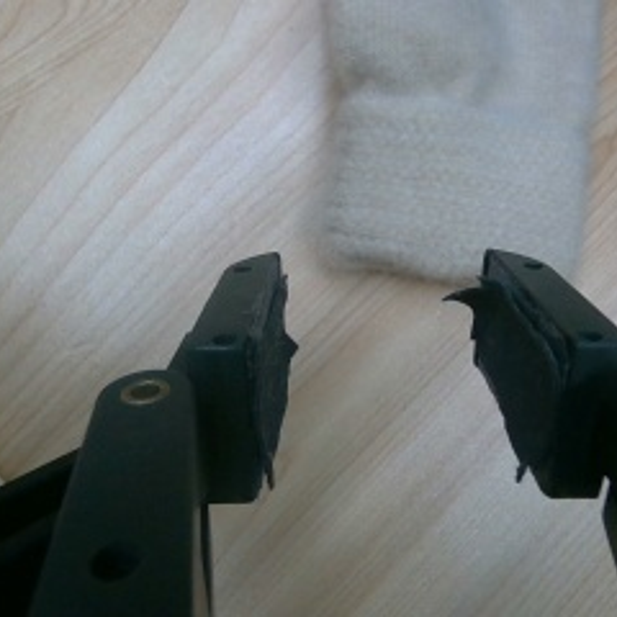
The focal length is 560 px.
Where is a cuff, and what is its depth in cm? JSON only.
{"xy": [461, 155], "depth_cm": 17.6}
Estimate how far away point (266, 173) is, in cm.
17.2
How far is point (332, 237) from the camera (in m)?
0.169
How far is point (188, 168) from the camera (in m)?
0.171
